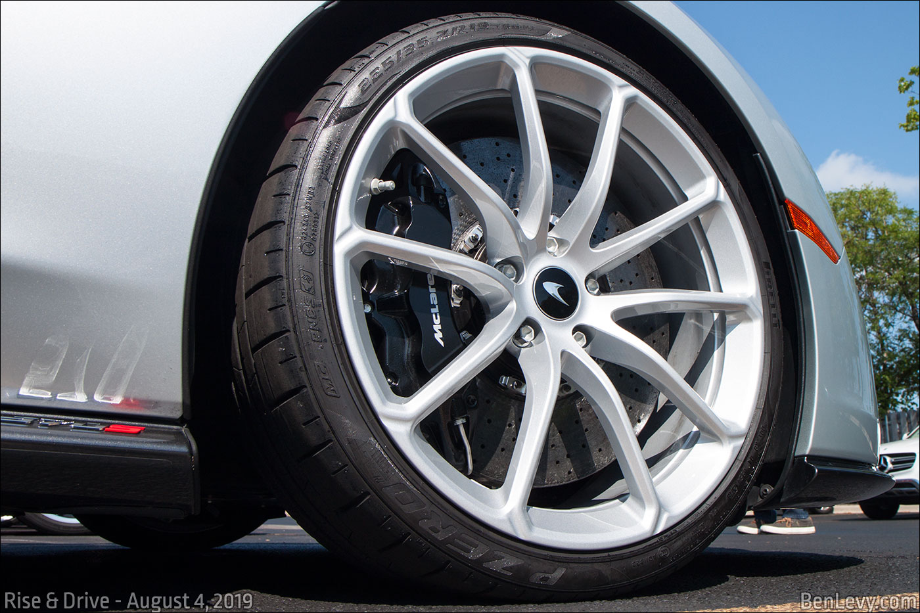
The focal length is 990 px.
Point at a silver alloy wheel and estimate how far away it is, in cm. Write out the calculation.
Location: (587, 319)
Edge pixels: (462, 54), (664, 525)
Span in pixels = √((664 - 462)² + (525 - 54)²) = 512 px
Actual span ≈ 54.9 cm
Distance = focal length · actual span / span in pixels = 990 · 54.9 / 512 = 106.2 cm
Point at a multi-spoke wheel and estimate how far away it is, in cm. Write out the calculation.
Location: (508, 315)
Edge pixels: (403, 34), (605, 587)
Span in pixels = √((605 - 403)² + (587 - 34)²) = 589 px
Actual span ≈ 62.2 cm
Distance = focal length · actual span / span in pixels = 990 · 62.2 / 589 = 104.5 cm
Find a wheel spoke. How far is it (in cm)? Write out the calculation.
Location: (531, 425)
Edge pixels: (514, 521), (547, 341)
Span in pixels = √((547 - 514)² + (521 - 341)²) = 183 px
Actual span ≈ 18.7 cm
Distance = focal length · actual span / span in pixels = 990 · 18.7 / 183 = 101.2 cm
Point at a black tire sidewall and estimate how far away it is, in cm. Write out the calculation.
Location: (351, 397)
Edge pixels: (374, 57), (581, 587)
Span in pixels = √((581 - 374)² + (587 - 57)²) = 569 px
Actual span ≈ 54.1 cm
Distance = focal length · actual span / span in pixels = 990 · 54.1 / 569 = 94.1 cm
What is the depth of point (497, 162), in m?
1.18
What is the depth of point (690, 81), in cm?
118.5
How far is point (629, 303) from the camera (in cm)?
109.7
